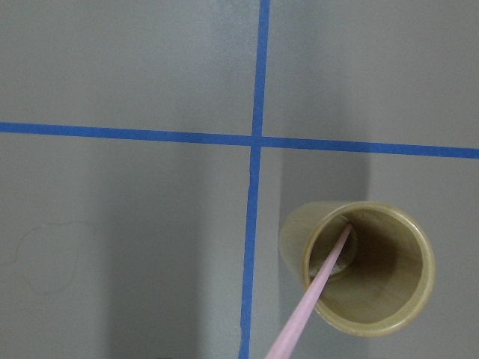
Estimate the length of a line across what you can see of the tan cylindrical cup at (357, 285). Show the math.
Real size ≈ 7.9 cm
Opposite edges: (357, 202), (357, 335)
Size in pixels = 335 - 202 = 133 px
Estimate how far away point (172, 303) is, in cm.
33.7
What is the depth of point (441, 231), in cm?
34.0
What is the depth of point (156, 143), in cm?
34.3
